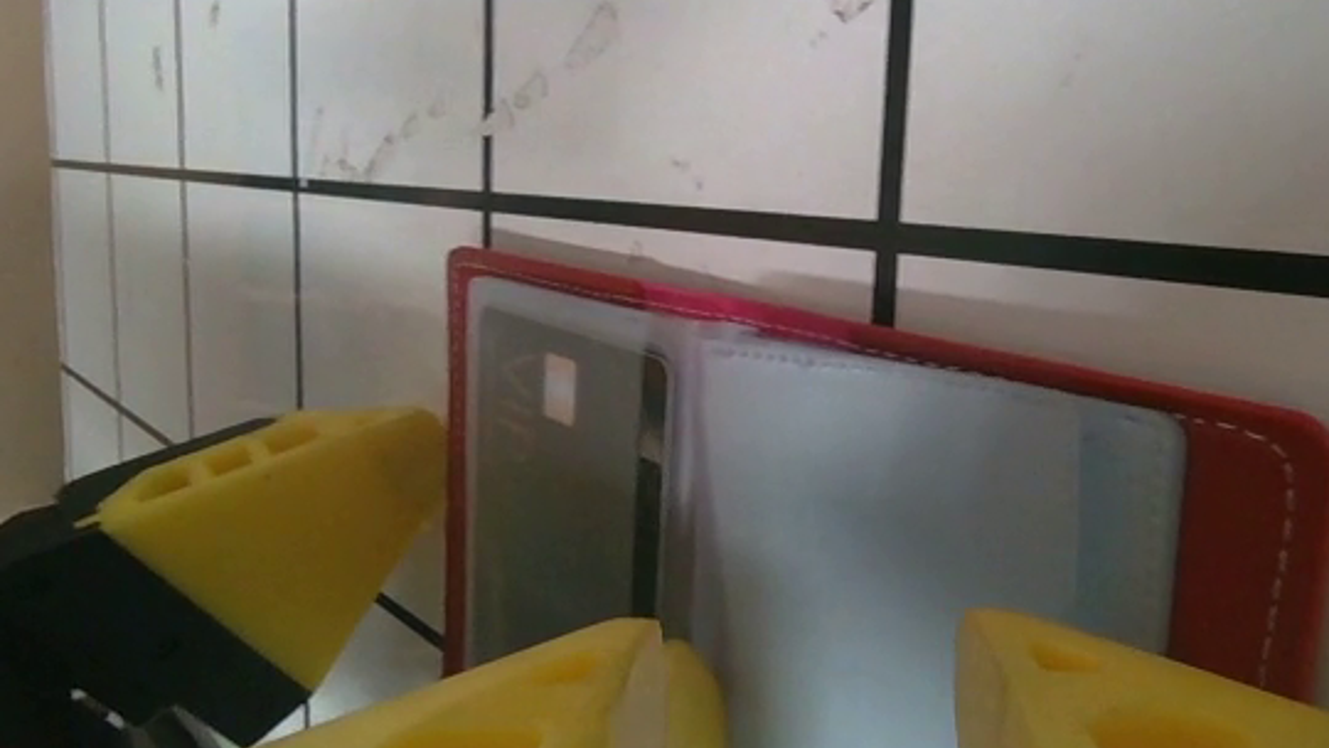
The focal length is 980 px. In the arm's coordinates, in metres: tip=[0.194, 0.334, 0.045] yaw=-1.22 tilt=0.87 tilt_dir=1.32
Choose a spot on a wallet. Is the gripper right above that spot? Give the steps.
Wallet: pixel (801, 488)
Going straight down, the gripper lands at: (965, 601)
Error right in the picture ≈ -0.024 m
Error up in the picture ≈ 0.010 m
Picture right, in the arm's axes = (cos(yaw), sin(yaw)) = (cos(-1.22), sin(-1.22)) = (0.344, -0.939)
Picture up, in the arm's axes = (-sin(yaw), cos(yaw)) = (0.939, 0.344)
Move = error right * picture right + error up * picture up = -0.024 * (0.344, -0.939) + 0.010 * (0.939, 0.344) = (0.001, 0.026) m
Target = tip + move = (0.194, 0.334) + (0.001, 0.026) = (0.195, 0.360) m
Length of the move = sqrt(0.001^2 + 0.026^2) = 0.026 m
Lined up (within 0.02 m)? 0.026 >= 0.02, so no
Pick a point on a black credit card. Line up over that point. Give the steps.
Black credit card: pixel (572, 407)
Going straight down, the gripper lands at: (965, 601)
Error right in the picture ≈ -0.074 m
Error up in the picture ≈ 0.018 m
Picture right, in the arm's axes = (cos(yaw), sin(yaw)) = (cos(-1.22), sin(-1.22)) = (0.344, -0.939)
Picture up, in the arm's axes = (-sin(yaw), cos(yaw)) = (0.939, 0.344)
Move = error right * picture right + error up * picture up = -0.074 * (0.344, -0.939) + 0.018 * (0.939, 0.344) = (-0.009, 0.076) m
Target = tip + move = (0.194, 0.334) + (-0.009, 0.076) = (0.185, 0.410) m
Length of the move = sqrt((-0.009)^2 + 0.076^2) = 0.077 m
Lined up already (within 0.02 m)? 0.077 >= 0.02, so no
